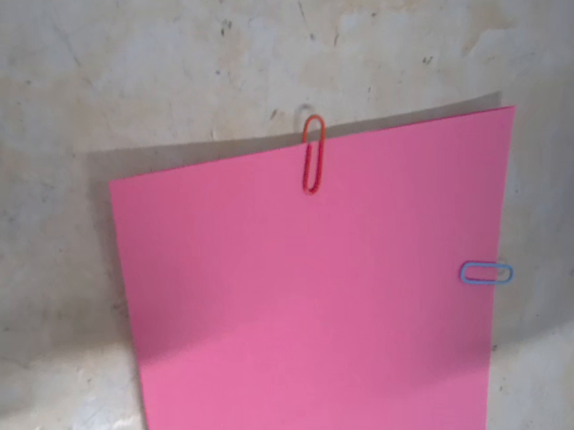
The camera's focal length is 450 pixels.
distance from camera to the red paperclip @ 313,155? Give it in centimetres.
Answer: The red paperclip @ 313,155 is at a depth of 13.9 centimetres.
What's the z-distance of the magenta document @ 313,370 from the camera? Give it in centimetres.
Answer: From the lens, the magenta document @ 313,370 is about 14.7 centimetres away.
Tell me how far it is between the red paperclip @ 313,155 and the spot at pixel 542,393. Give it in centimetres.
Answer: The straight-line distance between the red paperclip @ 313,155 and the spot at pixel 542,393 is 16.5 centimetres.
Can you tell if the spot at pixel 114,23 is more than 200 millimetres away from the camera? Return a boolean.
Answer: false
